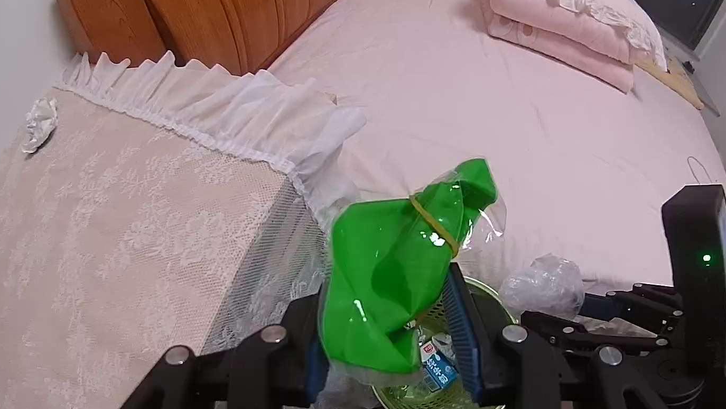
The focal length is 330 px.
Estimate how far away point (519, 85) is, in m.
0.902
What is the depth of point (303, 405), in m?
0.063
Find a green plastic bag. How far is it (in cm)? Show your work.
Location: (390, 254)
Endpoints: (332, 226), (445, 277)
Size in the image = sqrt((445 - 332)^2 + (277 - 226)^2) = 124 px
Real size ≈ 4.3 cm
Depth = focal length * real size / size in the image = 330 * 4.3 / 124 = 11.4 cm
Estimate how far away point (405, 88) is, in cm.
82.0
